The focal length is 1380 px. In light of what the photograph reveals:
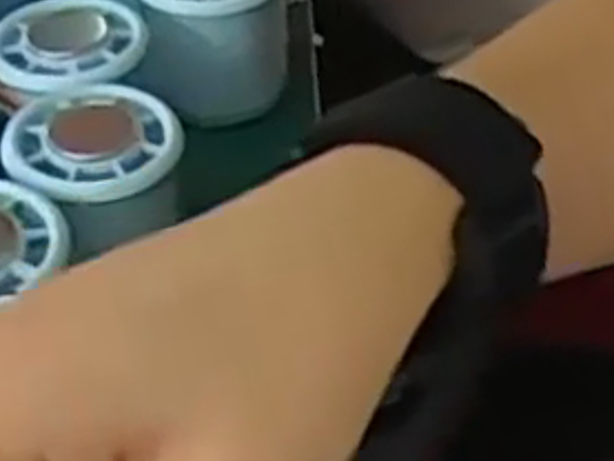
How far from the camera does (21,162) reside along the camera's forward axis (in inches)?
17.33

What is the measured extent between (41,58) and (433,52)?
31.0 centimetres

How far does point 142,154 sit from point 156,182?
0.041 ft

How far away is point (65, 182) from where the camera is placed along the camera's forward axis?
0.433 m

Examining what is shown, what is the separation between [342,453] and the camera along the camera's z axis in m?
0.261

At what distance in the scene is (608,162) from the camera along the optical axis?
346 millimetres

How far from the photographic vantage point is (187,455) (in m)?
0.246

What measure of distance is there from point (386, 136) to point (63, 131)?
7.58 inches

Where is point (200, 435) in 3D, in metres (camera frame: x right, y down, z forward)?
(-0.019, 0.036, 0.246)

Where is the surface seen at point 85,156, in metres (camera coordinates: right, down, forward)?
(-0.070, -0.024, 0.440)

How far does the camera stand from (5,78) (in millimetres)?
487

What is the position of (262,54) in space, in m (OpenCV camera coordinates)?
(-0.017, -0.067, 0.525)

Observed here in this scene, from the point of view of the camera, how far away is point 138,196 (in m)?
0.436

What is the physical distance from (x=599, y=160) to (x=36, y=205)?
0.173 metres

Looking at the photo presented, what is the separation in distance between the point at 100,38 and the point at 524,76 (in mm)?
228

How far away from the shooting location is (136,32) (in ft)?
1.636

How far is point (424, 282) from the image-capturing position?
0.276 meters

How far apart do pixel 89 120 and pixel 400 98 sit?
19.0cm
